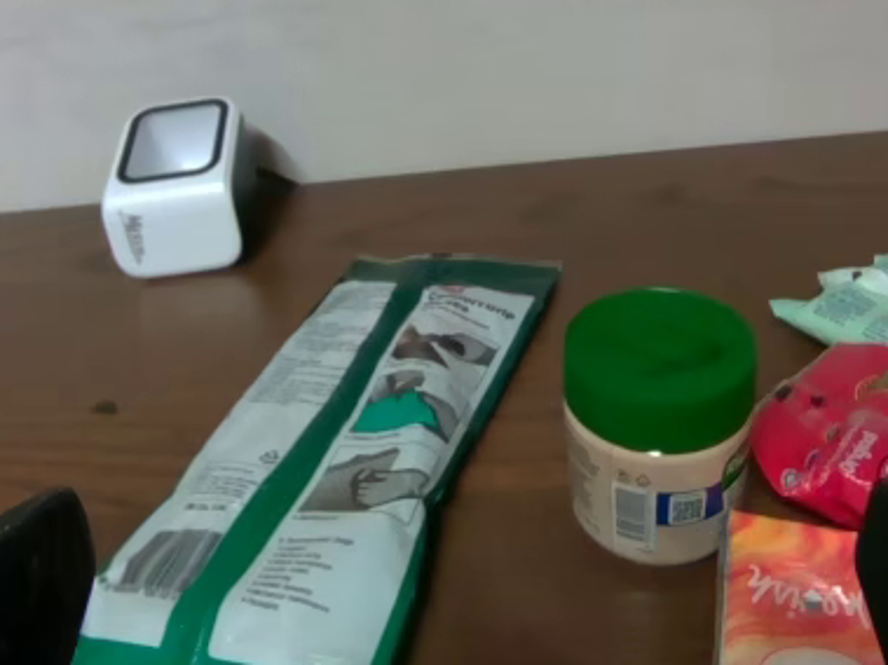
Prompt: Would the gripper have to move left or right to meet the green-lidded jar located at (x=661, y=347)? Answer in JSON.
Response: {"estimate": "right"}

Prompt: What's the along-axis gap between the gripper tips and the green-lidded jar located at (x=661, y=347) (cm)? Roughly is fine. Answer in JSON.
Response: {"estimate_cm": 15}

